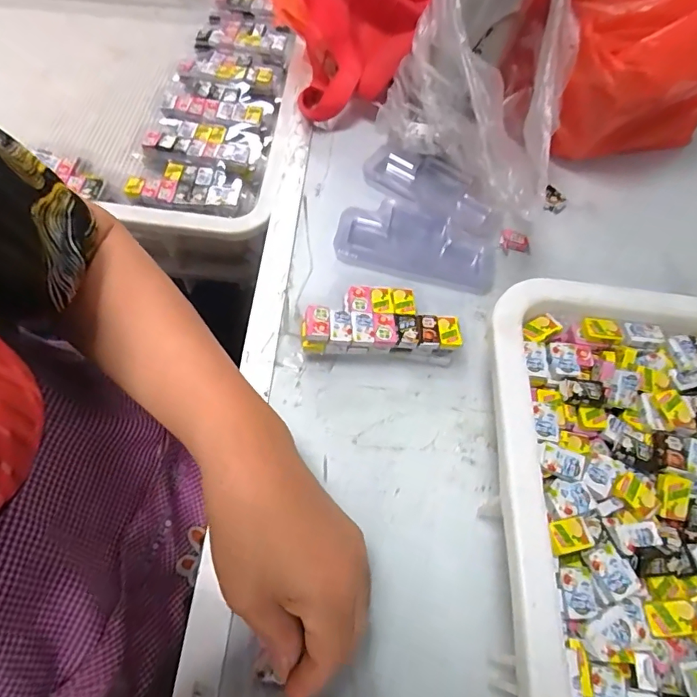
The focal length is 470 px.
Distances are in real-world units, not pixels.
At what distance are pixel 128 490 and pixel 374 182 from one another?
34.7 centimetres

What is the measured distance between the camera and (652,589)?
0.891 feet

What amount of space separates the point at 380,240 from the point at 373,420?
171 millimetres

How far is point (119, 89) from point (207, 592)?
25.84 inches

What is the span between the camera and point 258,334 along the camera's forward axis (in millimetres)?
365

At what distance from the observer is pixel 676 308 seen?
341 millimetres

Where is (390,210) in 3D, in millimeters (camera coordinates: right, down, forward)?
(39, -129, 440)

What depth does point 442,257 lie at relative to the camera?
43.0 centimetres

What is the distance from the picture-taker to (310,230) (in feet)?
1.425

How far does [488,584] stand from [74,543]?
0.252m

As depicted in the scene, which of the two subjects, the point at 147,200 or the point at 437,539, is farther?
the point at 147,200

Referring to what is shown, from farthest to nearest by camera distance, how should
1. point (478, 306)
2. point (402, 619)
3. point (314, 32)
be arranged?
1. point (314, 32)
2. point (478, 306)
3. point (402, 619)

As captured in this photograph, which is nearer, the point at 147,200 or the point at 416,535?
the point at 416,535

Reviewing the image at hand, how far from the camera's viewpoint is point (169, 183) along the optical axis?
0.502 meters

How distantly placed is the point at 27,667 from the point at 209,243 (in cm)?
42.6

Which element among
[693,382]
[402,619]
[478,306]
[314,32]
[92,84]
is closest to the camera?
[402,619]

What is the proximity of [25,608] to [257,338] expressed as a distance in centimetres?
21.1

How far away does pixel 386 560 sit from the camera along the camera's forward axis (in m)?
0.298

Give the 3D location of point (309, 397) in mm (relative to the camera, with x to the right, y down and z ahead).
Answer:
(-29, 37, 351)

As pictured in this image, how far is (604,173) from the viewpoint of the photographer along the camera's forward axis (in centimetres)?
50.9

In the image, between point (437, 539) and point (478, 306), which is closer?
point (437, 539)

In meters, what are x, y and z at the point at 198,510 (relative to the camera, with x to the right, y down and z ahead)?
(-0.115, 0.124, 0.360)

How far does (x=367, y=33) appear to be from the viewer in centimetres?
49.5
